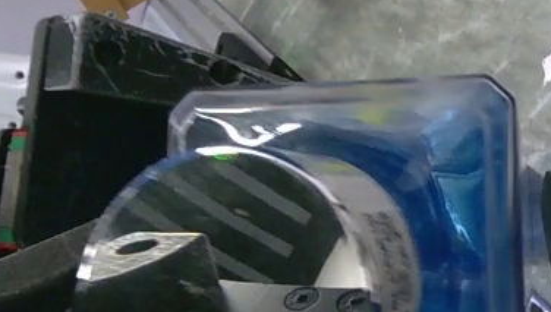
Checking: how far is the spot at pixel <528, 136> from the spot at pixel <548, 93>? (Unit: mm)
roughly 28 mm
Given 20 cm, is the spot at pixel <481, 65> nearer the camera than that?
no
